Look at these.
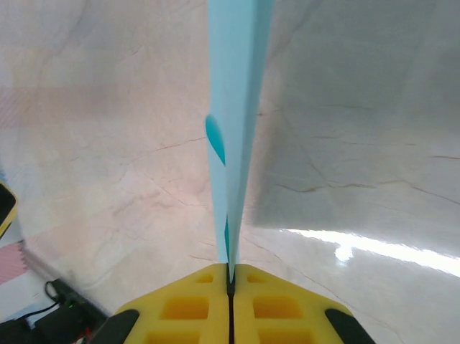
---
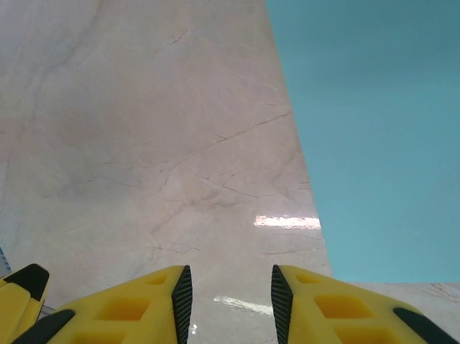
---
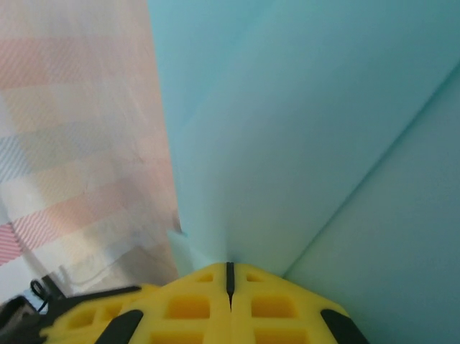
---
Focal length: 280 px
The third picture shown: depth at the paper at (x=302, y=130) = 62 millimetres
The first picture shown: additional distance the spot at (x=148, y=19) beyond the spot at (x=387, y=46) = 86 millimetres
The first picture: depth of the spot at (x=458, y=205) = 122 millimetres
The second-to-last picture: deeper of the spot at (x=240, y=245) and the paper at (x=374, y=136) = the spot at (x=240, y=245)
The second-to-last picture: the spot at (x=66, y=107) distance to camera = 294 millimetres
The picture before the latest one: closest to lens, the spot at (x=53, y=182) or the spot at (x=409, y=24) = the spot at (x=409, y=24)
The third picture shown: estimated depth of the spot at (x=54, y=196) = 237 millimetres
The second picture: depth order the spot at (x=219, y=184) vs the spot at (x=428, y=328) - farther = the spot at (x=219, y=184)
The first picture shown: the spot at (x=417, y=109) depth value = 122 millimetres
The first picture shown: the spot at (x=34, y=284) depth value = 663 millimetres
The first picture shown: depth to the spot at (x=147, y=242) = 294 millimetres
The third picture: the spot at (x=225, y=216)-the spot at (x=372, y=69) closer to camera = the spot at (x=372, y=69)
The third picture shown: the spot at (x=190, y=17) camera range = 72 millimetres
